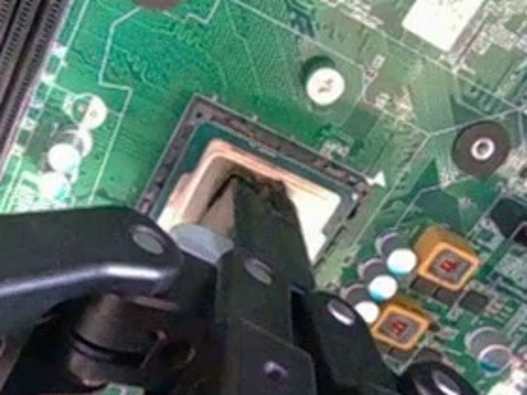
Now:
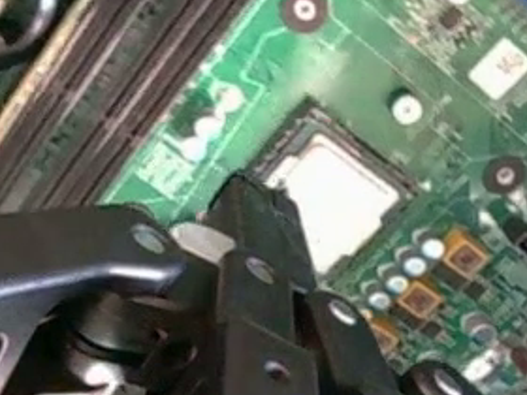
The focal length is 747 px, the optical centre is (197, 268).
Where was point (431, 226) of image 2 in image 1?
[397, 229]
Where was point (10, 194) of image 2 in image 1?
out of view
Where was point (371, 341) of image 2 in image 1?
on the gripper
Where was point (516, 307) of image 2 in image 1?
out of view
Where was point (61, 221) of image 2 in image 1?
on the gripper
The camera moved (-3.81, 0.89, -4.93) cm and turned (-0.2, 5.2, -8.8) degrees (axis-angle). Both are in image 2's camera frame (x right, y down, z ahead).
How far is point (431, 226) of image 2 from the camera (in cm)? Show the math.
Match in image 1: (397, 229)
Lens distortion: small
Corrected for the turn = (397, 229) rotated by (0.2, -5.2, 8.8) degrees = (330, 253)
Disparity in x = 330 - 431 = -101 px
Pixels from centre = 330 - 197 = 133 px
Depth = (focal length * move right - pixels from centre * move ahead) / disparity = (747 * (-3.81) - 133 * (-4.93)) / (-101) = (-2846.07 - (-655.69)) / (-101) = -2190.38 / (-101) = 21.7 cm
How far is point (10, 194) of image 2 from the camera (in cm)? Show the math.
Match in image 1: out of view, so can't triangulate
Depth ≈ 20.4 cm
